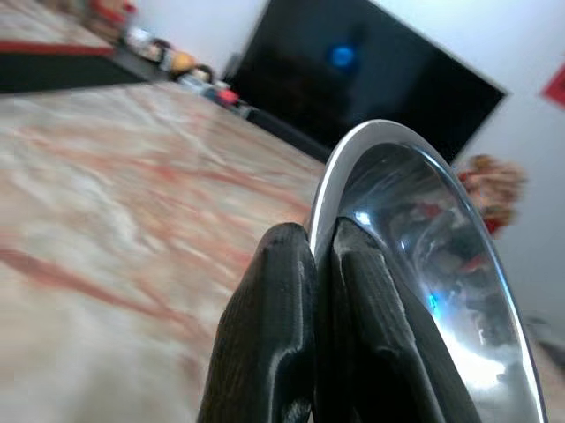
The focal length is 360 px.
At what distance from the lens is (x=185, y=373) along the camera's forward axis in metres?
0.24

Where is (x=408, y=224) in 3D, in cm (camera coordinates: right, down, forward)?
(6.4, 0.6, 18.9)

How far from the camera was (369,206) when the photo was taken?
17.2cm

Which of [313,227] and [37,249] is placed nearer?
[313,227]

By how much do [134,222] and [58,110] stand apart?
232 mm

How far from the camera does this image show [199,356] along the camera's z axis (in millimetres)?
255

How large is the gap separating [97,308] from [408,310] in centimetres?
24.2

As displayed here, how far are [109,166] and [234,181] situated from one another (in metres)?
0.19

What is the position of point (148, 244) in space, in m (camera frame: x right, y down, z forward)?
(-0.126, 0.029, 0.328)

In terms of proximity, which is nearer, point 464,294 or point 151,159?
point 464,294

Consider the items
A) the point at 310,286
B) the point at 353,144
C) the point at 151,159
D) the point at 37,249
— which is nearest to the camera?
the point at 310,286

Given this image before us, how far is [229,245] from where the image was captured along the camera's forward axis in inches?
15.59

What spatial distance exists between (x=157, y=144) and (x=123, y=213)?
20.3 cm

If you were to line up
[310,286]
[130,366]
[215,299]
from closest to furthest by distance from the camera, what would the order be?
1. [310,286]
2. [130,366]
3. [215,299]

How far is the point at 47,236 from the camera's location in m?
0.28

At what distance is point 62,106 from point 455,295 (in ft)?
1.69

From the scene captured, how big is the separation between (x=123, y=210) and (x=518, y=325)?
0.33 meters

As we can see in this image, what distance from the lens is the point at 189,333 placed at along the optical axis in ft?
0.88

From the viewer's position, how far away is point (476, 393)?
18.1 centimetres

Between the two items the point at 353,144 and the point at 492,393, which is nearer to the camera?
the point at 353,144

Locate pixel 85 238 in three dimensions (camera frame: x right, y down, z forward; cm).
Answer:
(-16.6, 2.1, 29.5)

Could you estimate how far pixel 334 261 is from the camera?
0.08 m

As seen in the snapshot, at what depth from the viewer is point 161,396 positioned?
217 mm
